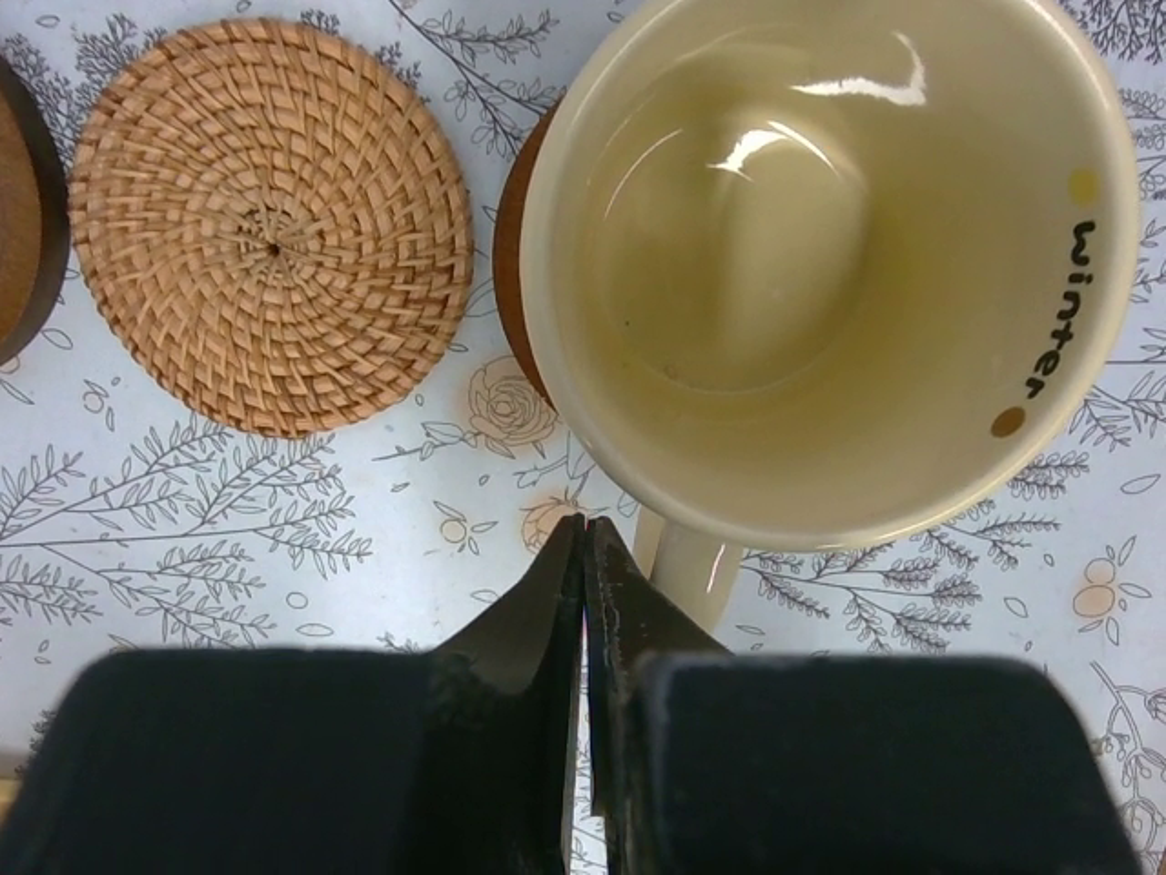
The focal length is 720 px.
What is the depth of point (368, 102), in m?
0.180
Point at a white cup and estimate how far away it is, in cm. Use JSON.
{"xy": [831, 232], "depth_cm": 17.1}
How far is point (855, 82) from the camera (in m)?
0.123
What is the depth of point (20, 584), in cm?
21.9
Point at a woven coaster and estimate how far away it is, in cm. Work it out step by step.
Position in the image: (268, 205)
Endpoints: (123, 74), (423, 374)
Apparent size = sqrt((423 - 123)^2 + (374 - 74)^2) = 424 px
Actual size ≈ 10.5 cm
Distance = focal length * actual size / apparent size = 720 * 10.5 / 424 = 17.8 cm
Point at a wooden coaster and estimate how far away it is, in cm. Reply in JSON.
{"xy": [507, 226], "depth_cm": 17.7}
